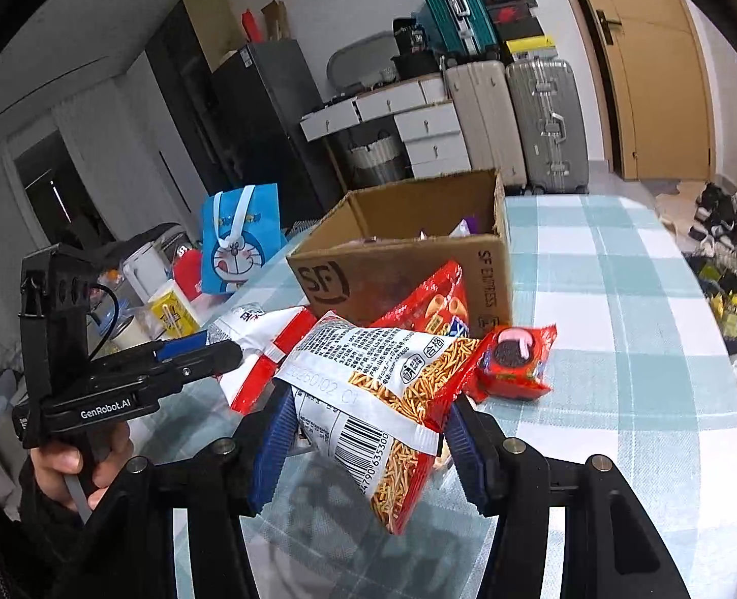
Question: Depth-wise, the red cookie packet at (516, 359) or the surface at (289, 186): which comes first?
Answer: red cookie packet at (516, 359)

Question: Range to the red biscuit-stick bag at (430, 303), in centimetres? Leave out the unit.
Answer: 23

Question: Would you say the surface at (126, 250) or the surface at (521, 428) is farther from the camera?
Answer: surface at (126, 250)

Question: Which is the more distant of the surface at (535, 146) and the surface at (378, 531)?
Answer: surface at (535, 146)

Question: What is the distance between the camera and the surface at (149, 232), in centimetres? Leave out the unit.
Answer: 179

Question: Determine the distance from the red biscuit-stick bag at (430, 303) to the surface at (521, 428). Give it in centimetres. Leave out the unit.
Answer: 12

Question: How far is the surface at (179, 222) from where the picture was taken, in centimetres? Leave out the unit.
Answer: 319

